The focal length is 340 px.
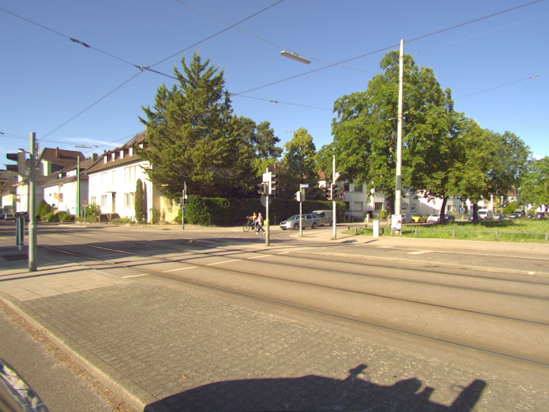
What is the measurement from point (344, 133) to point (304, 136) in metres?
24.8

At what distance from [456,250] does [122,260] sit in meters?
13.3

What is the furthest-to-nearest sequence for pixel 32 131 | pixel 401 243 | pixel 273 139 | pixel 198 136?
pixel 273 139, pixel 198 136, pixel 401 243, pixel 32 131

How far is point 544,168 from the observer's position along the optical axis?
65216 millimetres

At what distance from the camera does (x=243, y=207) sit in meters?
36.2

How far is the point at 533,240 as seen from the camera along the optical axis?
15.9 metres

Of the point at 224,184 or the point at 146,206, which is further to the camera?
the point at 146,206

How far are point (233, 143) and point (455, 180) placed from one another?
2326 centimetres

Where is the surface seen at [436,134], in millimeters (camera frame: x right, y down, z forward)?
(12568, -5373, 26211)

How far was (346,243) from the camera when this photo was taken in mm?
18210

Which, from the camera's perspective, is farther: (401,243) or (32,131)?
(401,243)

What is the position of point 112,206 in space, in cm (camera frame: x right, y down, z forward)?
(-2167, 5, 4634)

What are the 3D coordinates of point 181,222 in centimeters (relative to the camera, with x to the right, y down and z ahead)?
(-904, 161, 3353)

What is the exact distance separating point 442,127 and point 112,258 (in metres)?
20.3

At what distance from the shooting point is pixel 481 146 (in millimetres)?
23804

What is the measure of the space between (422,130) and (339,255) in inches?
562

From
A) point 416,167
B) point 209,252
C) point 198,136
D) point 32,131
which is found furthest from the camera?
point 198,136

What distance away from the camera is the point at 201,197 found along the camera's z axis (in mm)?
36606

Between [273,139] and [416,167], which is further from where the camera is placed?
[273,139]

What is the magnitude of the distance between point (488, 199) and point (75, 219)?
6187 centimetres

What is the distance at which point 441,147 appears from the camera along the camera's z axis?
22.2 m

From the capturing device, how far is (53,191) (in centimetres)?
6935

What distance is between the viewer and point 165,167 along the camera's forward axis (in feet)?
102
